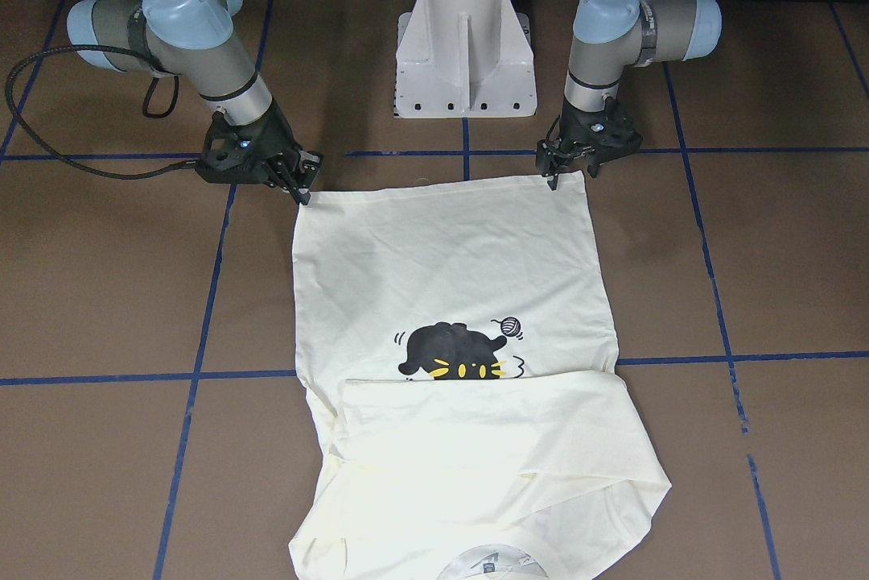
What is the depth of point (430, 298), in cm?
87.1
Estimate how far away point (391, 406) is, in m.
0.800
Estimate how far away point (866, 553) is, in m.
0.753
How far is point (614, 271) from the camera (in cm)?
91.6
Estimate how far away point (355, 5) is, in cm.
114.0
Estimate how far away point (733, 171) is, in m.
1.013
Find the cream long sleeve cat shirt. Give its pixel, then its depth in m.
(475, 416), 0.798 m
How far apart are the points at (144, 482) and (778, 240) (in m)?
1.038
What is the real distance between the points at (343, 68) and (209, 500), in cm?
78.7
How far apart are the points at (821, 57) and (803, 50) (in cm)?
4.0
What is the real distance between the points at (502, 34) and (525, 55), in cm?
7.6
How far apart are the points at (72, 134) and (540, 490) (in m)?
0.999
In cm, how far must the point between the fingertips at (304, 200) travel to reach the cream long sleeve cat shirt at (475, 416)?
42.6
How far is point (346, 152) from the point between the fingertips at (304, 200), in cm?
16.3
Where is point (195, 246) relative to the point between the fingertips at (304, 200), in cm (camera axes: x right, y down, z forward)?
-18.4, 6.9, 2.6
